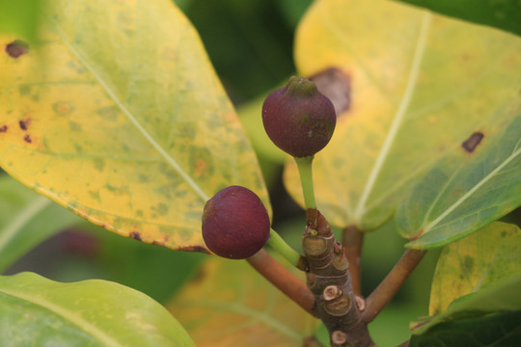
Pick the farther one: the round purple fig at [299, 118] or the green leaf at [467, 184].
green leaf
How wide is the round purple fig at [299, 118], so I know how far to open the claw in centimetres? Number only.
2
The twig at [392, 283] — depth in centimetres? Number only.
26
